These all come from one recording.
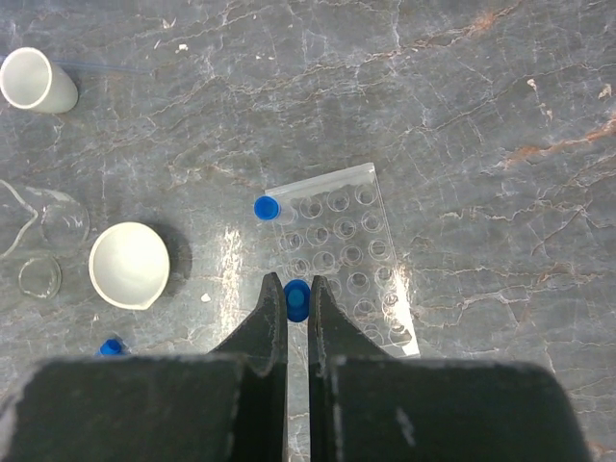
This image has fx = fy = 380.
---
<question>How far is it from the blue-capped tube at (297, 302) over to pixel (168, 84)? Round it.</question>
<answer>Around 0.26 m.</answer>
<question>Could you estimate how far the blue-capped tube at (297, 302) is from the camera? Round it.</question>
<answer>I'd say 0.11 m.</answer>
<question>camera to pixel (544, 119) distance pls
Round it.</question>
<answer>0.26 m or so.</answer>
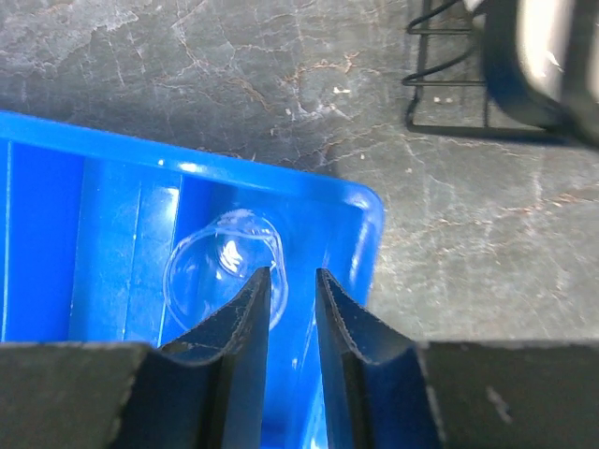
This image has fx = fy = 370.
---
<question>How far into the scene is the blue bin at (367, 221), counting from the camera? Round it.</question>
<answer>Roughly 0.15 m.</answer>
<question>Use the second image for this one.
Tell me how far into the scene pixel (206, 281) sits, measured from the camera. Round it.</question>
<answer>It's 0.24 m away.</answer>
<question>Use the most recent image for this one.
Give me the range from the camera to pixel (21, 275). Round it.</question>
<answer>I'd say 0.19 m.</answer>
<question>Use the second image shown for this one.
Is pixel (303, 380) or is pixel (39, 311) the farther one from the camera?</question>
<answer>Probably pixel (303, 380).</answer>
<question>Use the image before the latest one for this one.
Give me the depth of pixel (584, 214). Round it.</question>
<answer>0.26 m from the camera.</answer>
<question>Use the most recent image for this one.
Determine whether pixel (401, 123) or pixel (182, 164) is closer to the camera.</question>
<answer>I'd say pixel (182, 164).</answer>
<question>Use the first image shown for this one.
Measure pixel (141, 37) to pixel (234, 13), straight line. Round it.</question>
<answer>About 0.08 m, straight-line.</answer>
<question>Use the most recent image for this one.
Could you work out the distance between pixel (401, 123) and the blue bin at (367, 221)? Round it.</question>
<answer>About 0.10 m apart.</answer>
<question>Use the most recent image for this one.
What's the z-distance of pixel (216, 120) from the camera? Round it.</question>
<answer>Roughly 0.23 m from the viewpoint.</answer>
